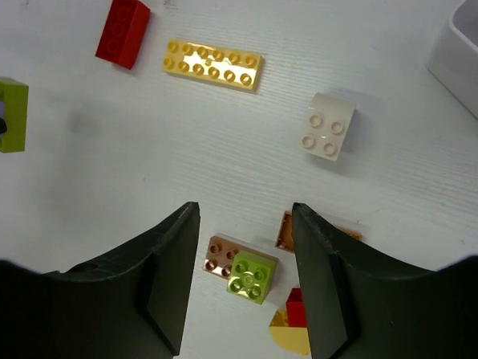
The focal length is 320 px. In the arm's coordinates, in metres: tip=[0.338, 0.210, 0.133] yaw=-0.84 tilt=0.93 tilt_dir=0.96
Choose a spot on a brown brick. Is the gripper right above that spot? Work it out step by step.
Brown brick: at (217, 256)
Where the gripper would land: (290, 194)
Offset right in the image: about -0.065 m
Offset up in the image: about -0.056 m
Image right, in the arm's axes = (cos(yaw), sin(yaw)) = (cos(-0.84), sin(-0.84)) = (0.667, -0.745)
Image up, in the arm's axes = (-sin(yaw), cos(yaw)) = (0.745, 0.667)
Move = offset right * image right + offset up * image up = -0.065 * (0.667, -0.745) + (-0.056) * (0.745, 0.667) = (-0.085, 0.011) m
Goal = tip + move = (0.338, 0.210) + (-0.085, 0.011) = (0.253, 0.221) m
Length of the move = sqrt((-0.085)^2 + 0.011^2) = 0.086 m
Lined up (within 0.02 m)? 0.086 >= 0.02, so no
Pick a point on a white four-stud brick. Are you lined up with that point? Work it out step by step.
White four-stud brick: at (329, 126)
Where the gripper would land: (290, 194)
Offset right in the image: about 0.036 m
Offset up in the image: about 0.051 m
Image right, in the arm's axes = (cos(yaw), sin(yaw)) = (cos(-0.84), sin(-0.84)) = (0.667, -0.745)
Image up, in the arm's axes = (-sin(yaw), cos(yaw)) = (0.745, 0.667)
Move = offset right * image right + offset up * image up = 0.036 * (0.667, -0.745) + 0.051 * (0.745, 0.667) = (0.062, 0.007) m
Goal = tip + move = (0.338, 0.210) + (0.062, 0.007) = (0.400, 0.217) m
Length of the move = sqrt(0.062^2 + 0.007^2) = 0.062 m
Lined up (within 0.02 m)? 0.062 >= 0.02, so no
